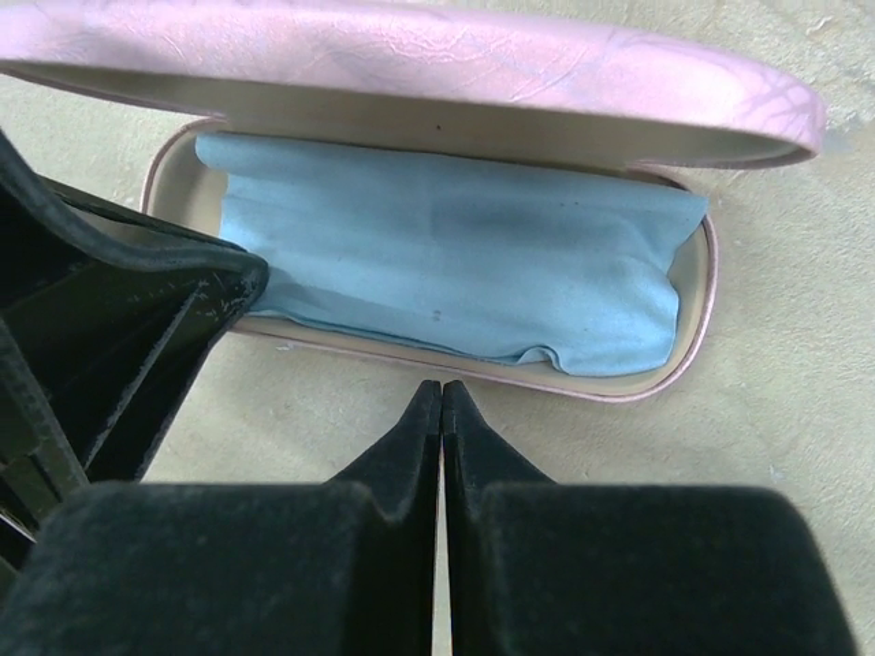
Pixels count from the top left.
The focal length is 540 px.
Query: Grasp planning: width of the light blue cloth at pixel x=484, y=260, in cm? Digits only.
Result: 5.5
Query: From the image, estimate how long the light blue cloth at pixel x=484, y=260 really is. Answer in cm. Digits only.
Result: 13.3
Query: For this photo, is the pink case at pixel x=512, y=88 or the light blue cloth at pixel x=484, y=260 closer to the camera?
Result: pink case
